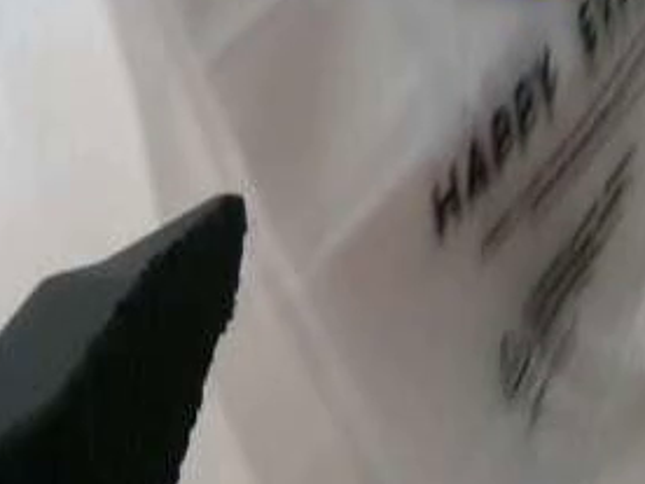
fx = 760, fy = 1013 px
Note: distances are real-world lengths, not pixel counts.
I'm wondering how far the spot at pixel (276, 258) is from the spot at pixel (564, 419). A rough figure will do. It's about 6 in.
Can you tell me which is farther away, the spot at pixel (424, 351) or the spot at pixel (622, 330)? I think the spot at pixel (622, 330).
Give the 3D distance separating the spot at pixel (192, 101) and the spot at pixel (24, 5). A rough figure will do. 3 in or so.
